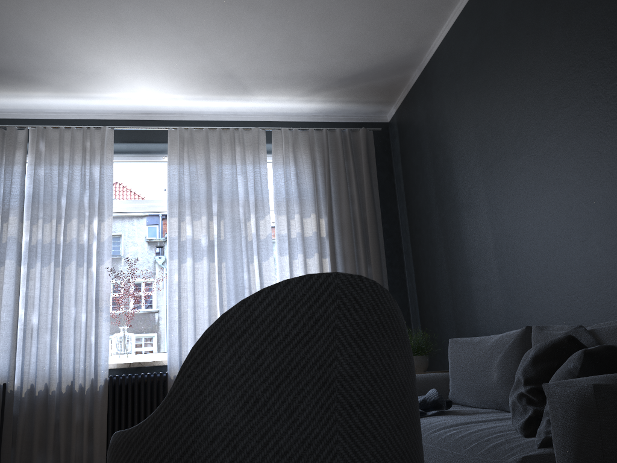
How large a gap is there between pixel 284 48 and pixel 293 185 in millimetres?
1173

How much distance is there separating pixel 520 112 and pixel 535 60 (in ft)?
0.92

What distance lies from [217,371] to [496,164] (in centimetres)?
277

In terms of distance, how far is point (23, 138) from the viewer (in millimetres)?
4390

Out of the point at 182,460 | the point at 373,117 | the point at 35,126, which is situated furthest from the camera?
the point at 373,117

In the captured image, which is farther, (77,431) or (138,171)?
(138,171)

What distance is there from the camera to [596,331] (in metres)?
1.93

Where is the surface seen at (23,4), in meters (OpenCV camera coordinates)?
(-1.78, -1.47, 3.33)

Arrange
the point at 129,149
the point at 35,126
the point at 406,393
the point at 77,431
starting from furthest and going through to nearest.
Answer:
the point at 129,149
the point at 35,126
the point at 77,431
the point at 406,393

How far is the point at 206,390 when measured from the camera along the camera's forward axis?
852mm

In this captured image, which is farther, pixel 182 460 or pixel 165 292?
pixel 165 292

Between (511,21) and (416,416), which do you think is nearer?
(416,416)

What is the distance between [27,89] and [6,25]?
2.72 ft

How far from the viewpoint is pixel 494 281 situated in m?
3.28

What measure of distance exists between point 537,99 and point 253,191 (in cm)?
248

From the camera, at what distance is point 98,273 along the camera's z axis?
4160mm

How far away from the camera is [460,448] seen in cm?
178

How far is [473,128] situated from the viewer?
3.49 m

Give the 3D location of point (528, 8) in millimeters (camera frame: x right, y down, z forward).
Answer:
(1173, -1231, 2845)

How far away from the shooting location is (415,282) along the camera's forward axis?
4.58 meters

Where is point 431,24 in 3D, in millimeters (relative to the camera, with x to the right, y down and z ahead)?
(873, -1535, 3805)

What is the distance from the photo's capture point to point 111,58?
3.94 m

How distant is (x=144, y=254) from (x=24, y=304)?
1023mm
